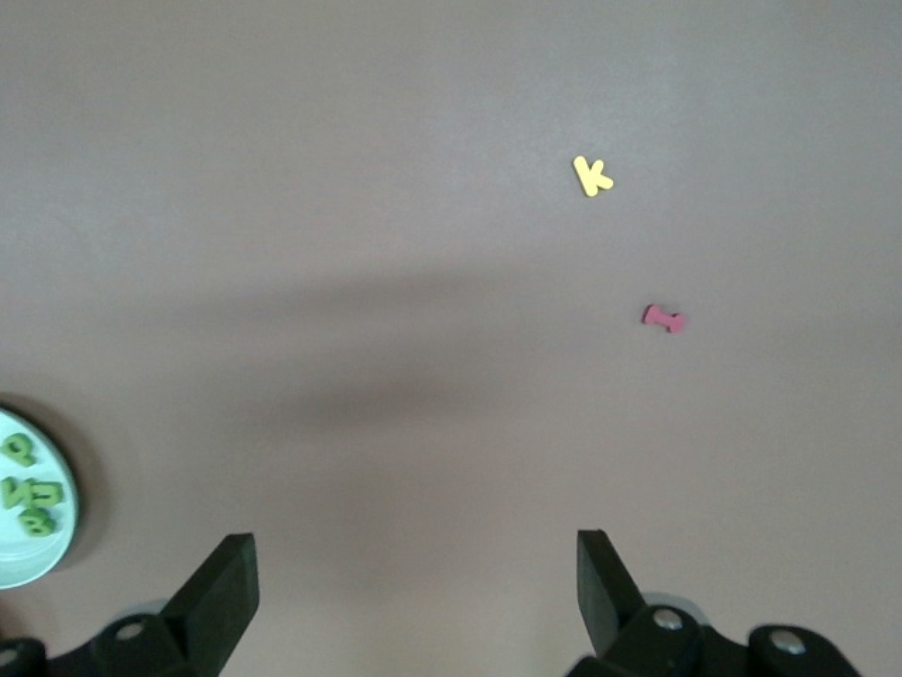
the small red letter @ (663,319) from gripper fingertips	36.2 centimeters
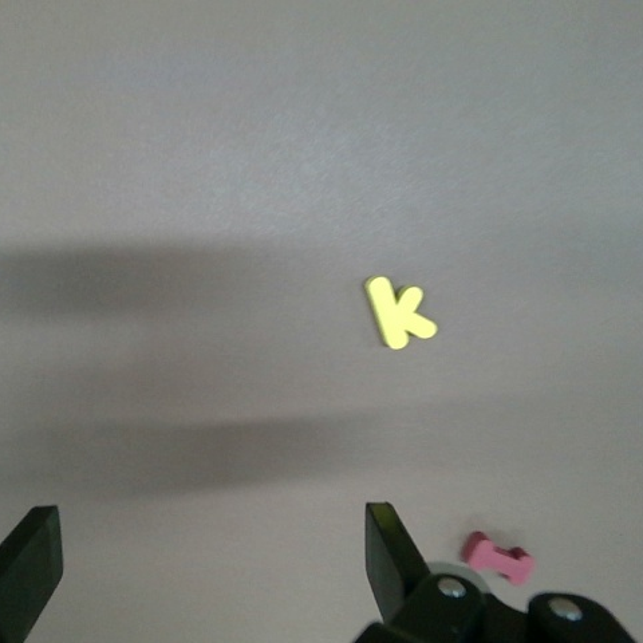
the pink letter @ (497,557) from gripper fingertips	16.7 centimeters
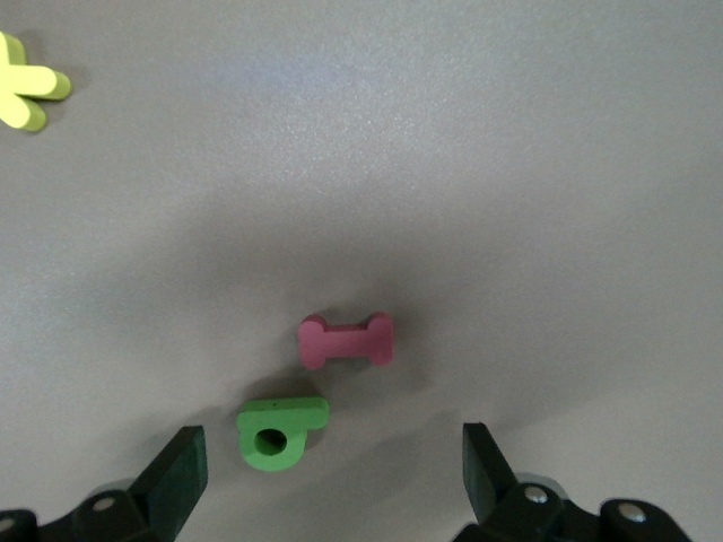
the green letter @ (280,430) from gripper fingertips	2.1 centimeters
